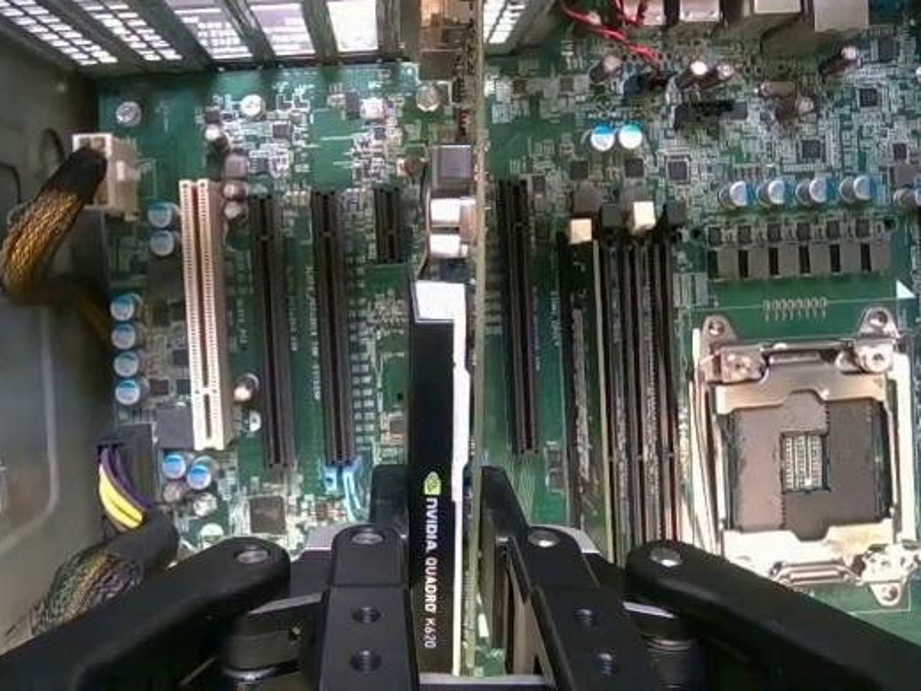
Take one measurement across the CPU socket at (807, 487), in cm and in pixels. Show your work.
True span: about 8.3 cm
Edge pixels: (799, 341), (813, 585)
Span in pixels = sqrt((813 - 799)^2 + (585 - 341)^2) = 244 px
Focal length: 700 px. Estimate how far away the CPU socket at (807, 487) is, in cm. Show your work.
Depth = focal length * true span / span in pixels = 700 * 8.3 / 244 = 23.8 cm
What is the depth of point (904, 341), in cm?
23.4
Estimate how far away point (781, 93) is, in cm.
22.9
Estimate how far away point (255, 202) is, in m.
0.223
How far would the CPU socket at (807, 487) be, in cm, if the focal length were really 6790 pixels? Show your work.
Depth = focal length * true span / span in pixels = 6790 * 8.3 / 244 = 231.0 cm
